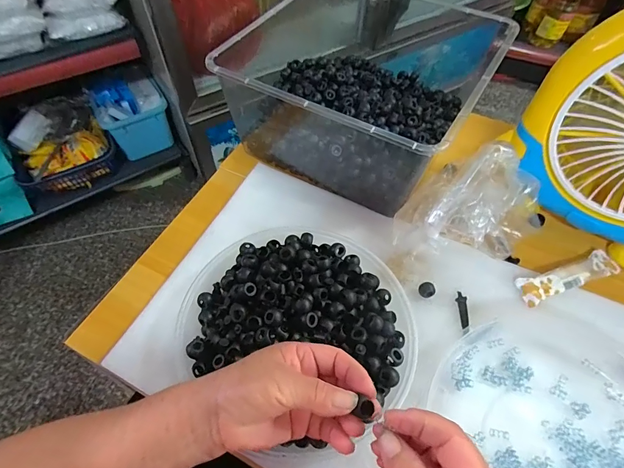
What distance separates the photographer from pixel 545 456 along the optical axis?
1.072 ft

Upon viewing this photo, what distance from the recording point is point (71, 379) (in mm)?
910

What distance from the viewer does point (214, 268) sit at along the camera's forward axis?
390mm

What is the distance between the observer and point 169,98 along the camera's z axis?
1.098 meters

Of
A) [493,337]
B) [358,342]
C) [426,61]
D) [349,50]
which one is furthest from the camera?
[426,61]

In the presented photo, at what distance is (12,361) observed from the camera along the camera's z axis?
0.960 metres

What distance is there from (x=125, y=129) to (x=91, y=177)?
0.557 feet

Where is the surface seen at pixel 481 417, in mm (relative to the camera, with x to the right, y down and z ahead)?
(159, 174, 344)

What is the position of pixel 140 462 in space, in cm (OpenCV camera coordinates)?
(-11.6, 15.4, 23.2)

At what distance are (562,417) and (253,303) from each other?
310 mm

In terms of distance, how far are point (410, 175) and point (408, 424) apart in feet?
0.957

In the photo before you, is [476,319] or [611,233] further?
[611,233]

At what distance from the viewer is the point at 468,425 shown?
13.38 inches

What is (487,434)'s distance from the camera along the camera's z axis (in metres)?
0.335

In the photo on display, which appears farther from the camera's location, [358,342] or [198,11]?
[198,11]

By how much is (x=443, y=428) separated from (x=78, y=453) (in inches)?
9.44

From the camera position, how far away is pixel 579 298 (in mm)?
413

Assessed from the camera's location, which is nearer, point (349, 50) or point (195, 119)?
point (195, 119)

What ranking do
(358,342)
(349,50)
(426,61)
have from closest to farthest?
(358,342), (349,50), (426,61)

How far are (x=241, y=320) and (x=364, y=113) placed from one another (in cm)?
30.2

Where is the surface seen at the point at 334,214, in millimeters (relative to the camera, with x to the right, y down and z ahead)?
(29, -25, 488)

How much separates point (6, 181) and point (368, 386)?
117.8 cm

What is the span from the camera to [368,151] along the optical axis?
1.518 ft
